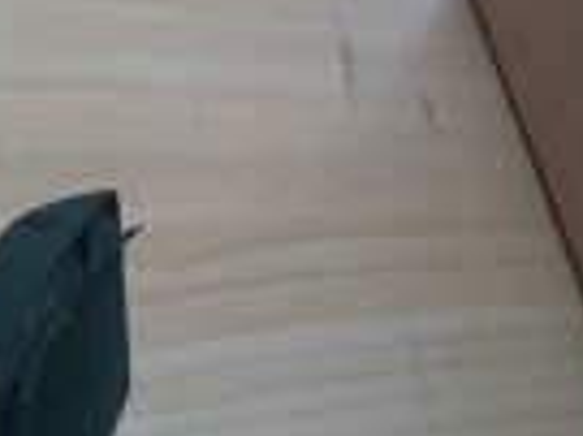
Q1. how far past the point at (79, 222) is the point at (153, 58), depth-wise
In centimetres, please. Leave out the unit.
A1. 16.5

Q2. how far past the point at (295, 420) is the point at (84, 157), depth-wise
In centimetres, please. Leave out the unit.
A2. 3.4

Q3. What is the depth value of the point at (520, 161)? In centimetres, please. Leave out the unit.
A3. 25.4

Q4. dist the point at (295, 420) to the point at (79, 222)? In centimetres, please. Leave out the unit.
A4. 11.6

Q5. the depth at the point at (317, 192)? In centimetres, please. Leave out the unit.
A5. 23.5

